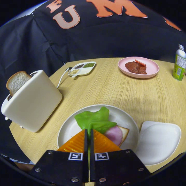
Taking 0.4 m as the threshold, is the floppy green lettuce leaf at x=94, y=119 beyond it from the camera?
No

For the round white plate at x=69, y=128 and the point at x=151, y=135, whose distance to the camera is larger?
The round white plate at x=69, y=128

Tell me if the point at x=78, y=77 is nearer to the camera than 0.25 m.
No

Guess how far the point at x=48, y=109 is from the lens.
About 0.278 m

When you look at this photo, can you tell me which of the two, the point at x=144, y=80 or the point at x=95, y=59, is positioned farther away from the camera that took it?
The point at x=95, y=59

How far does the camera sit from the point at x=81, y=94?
About 0.347 m

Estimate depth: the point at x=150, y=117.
About 0.191 m

